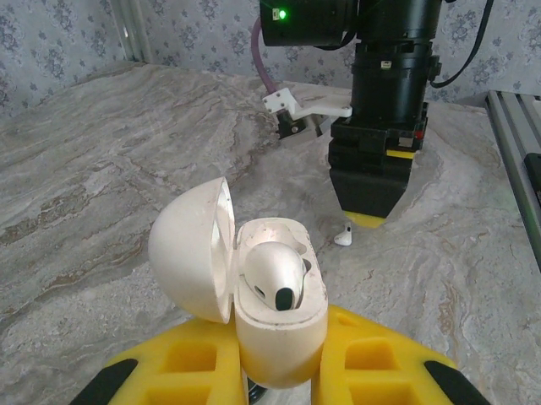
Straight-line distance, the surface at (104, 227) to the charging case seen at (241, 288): 31.5 cm.
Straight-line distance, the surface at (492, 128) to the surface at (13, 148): 68.4 cm.
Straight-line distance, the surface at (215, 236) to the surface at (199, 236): 0.4 cm.
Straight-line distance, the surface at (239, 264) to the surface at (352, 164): 20.6 cm.
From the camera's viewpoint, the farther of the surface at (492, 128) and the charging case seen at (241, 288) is the surface at (492, 128).
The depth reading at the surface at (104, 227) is 33.7 cm.
